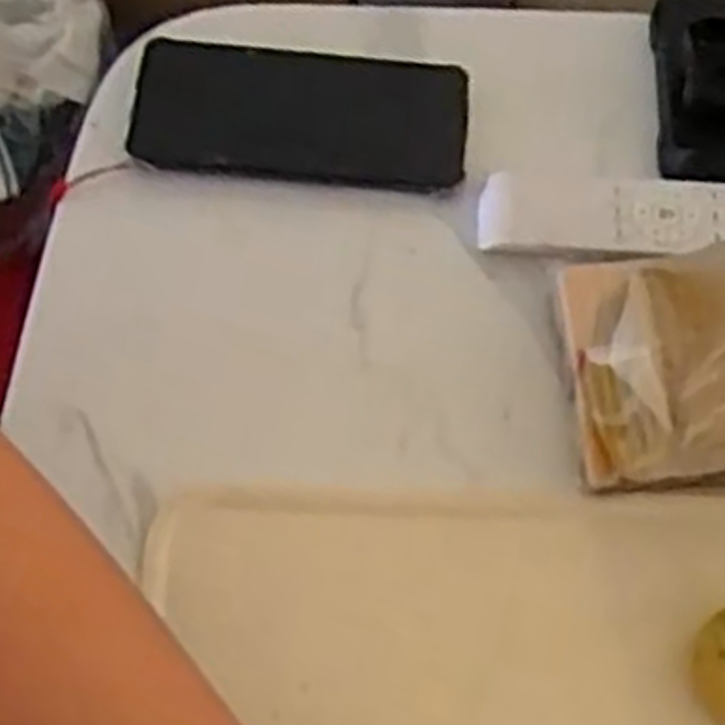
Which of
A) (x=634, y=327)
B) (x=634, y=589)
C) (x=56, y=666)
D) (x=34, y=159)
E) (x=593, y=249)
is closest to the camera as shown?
(x=56, y=666)

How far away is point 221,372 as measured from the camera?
1.857 ft

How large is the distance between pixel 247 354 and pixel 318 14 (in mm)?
190

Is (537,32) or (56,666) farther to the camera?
(537,32)

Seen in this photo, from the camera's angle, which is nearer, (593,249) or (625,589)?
(625,589)

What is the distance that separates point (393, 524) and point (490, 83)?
0.768ft

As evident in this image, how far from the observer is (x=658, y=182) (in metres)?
0.589

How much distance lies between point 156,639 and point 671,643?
217 mm

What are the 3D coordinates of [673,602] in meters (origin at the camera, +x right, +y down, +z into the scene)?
(0.129, 0.099, 0.515)

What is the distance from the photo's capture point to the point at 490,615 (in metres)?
0.513

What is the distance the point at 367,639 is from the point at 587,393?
0.139 meters

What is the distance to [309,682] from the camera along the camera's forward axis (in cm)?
50.2

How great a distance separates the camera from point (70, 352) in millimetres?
562

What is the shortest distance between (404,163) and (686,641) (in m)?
0.256

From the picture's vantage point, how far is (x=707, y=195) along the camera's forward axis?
589 millimetres

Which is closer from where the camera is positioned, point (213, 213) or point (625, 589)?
point (625, 589)

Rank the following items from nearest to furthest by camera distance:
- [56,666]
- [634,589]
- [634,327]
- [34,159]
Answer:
[56,666] < [634,327] < [634,589] < [34,159]

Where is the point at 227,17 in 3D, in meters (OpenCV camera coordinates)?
(-0.068, -0.174, 0.633)

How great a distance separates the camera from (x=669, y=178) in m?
0.590

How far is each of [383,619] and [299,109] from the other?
0.253 m

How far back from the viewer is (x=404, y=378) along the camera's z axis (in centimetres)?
56.6

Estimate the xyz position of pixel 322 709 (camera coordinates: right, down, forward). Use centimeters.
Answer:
(-1.5, 13.7, 49.7)

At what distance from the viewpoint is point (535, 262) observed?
580 millimetres
